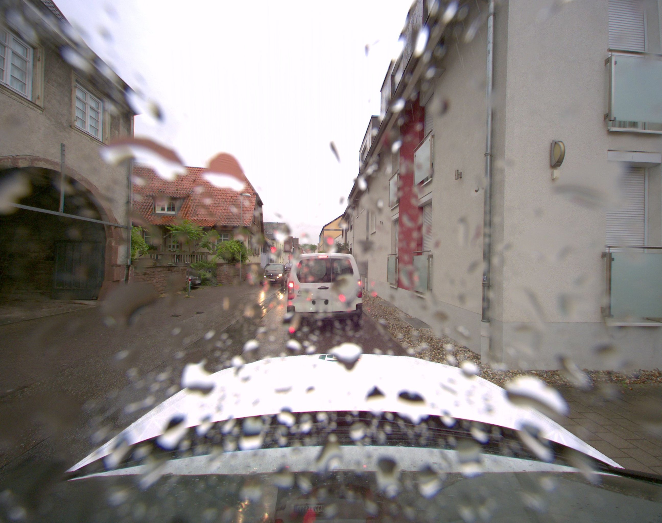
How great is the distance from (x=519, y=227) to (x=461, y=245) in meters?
1.07

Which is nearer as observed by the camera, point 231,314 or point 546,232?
point 546,232

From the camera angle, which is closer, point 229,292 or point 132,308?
point 132,308

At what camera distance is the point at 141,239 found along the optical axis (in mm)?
9685

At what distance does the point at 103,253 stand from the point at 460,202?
1078 centimetres

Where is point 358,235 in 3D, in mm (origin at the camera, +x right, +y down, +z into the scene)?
(1630, -1736, 17722)

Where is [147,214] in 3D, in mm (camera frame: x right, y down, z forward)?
(-13897, -3283, 18274)

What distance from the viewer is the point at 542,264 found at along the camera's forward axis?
3.73 metres

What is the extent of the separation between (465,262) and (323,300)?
296 cm

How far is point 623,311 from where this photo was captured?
3.89 metres

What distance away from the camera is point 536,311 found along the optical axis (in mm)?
3687

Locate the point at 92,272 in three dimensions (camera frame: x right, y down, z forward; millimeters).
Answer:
(-8100, 400, 8235)

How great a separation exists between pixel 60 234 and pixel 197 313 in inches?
211

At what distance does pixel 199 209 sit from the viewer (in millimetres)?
19613

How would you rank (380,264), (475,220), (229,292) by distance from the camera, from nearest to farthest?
(475,220)
(380,264)
(229,292)

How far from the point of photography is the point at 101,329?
211 inches

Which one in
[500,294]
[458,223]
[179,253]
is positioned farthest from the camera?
[179,253]

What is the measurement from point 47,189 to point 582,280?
14.1 meters

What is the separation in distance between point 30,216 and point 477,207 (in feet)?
43.0

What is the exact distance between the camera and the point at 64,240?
26.6 ft

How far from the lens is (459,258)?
480 cm

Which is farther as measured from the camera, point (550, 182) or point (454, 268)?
point (454, 268)

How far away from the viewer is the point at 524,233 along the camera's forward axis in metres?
3.73
